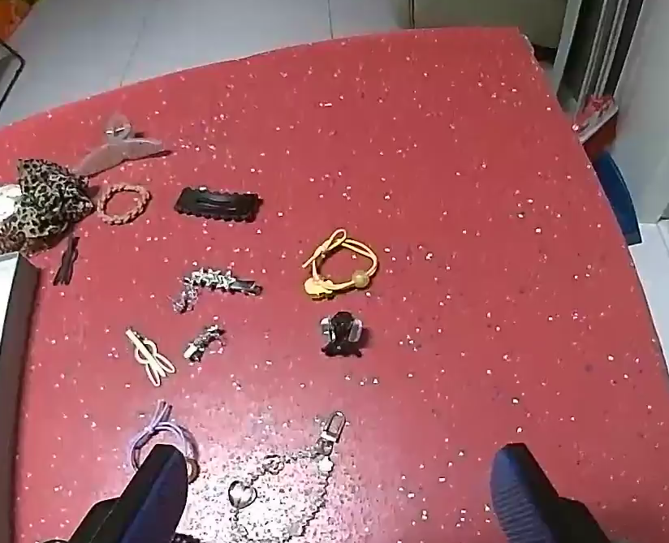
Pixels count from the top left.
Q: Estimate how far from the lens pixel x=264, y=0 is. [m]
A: 1.747
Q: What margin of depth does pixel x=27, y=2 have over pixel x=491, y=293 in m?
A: 1.849
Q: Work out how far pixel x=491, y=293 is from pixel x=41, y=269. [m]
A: 0.422
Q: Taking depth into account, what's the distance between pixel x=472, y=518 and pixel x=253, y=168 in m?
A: 0.357
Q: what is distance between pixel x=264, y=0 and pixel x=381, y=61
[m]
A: 1.508
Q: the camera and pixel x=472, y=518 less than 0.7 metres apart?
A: yes
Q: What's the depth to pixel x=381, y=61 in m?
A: 0.533
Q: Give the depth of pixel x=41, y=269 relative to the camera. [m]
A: 0.443
